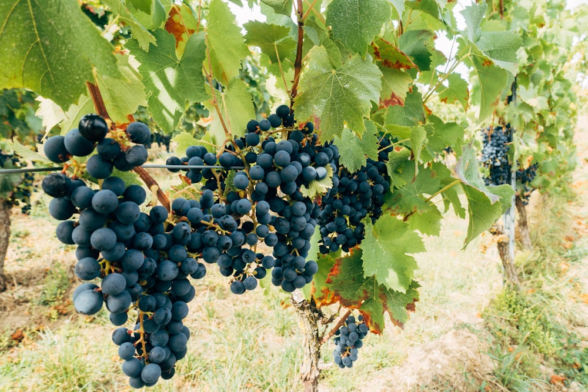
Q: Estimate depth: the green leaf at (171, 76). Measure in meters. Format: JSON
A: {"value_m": 0.388}
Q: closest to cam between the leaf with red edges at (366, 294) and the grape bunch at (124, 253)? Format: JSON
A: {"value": "grape bunch"}
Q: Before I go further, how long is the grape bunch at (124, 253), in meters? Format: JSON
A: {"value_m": 0.190}
